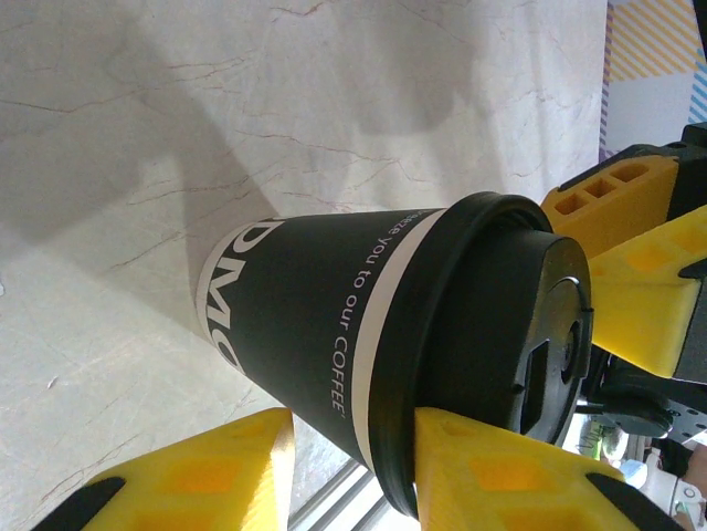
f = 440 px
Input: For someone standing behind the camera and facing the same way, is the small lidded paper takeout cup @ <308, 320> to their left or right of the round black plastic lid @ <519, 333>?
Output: left
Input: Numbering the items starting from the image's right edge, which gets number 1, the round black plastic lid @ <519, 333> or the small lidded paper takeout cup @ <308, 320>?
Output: the round black plastic lid
